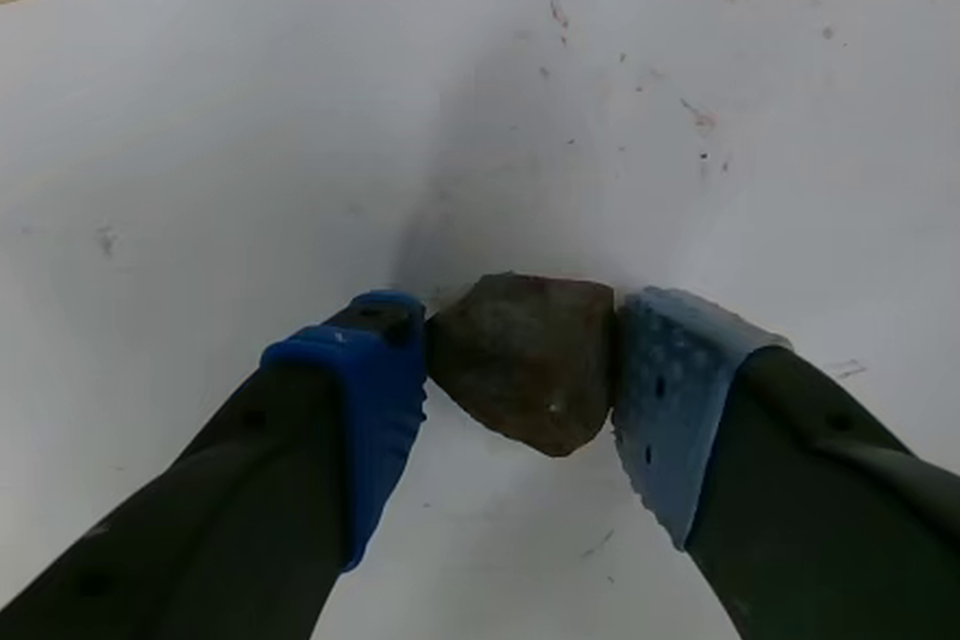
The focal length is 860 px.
gripper aperture needed for the brown-grey rock? [cm] Reply in plain English.
Answer:
Around 2.8cm across.
How far does the camera sit from the brown-grey rock? [cm] Reply in plain English.
Answer:
12.4cm from the camera.
